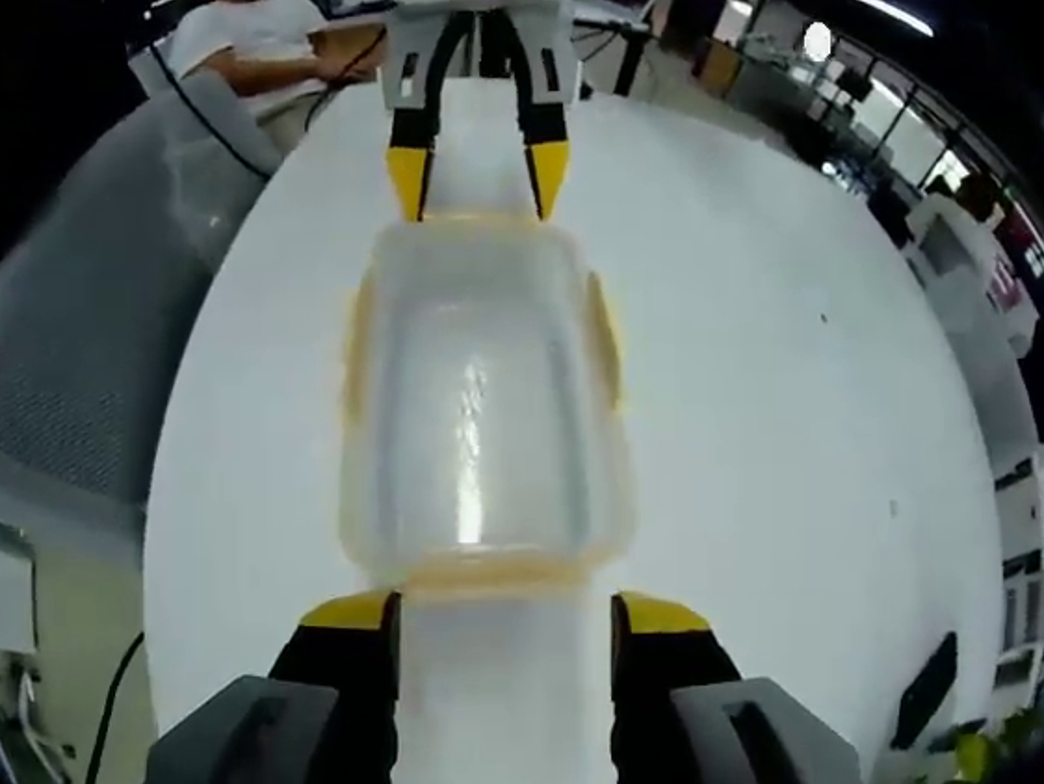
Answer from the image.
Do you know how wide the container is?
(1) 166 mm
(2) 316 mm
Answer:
(1)
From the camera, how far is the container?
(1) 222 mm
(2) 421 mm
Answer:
(1)
